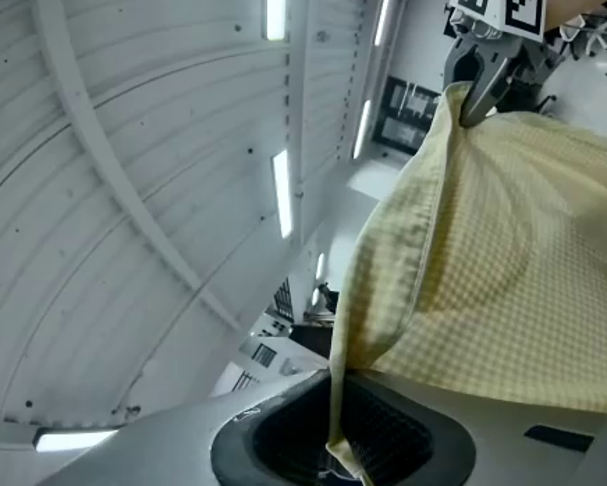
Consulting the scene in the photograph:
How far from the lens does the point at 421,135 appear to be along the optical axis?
480.2 cm

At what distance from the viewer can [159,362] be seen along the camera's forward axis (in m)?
1.988

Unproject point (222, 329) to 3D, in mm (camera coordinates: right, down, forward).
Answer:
(-1301, 1314, 3068)

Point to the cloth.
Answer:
(507, 261)

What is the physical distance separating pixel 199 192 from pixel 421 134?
18.020ft

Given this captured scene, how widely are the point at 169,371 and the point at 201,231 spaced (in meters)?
1.805

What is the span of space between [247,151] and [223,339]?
2.829 m

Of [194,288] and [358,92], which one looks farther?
[358,92]

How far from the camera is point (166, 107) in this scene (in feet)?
4.077

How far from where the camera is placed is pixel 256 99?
1.916 metres

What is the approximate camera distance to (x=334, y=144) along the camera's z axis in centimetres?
407.0

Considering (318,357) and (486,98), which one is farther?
(318,357)

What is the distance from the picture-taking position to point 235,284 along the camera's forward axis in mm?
3005

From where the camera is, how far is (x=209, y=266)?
7.763 feet

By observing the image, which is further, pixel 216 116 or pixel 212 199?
pixel 212 199

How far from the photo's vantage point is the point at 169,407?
2290mm

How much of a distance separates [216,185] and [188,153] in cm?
45.8

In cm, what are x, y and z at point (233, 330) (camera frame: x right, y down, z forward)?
(-122.1, 145.4, 334.3)
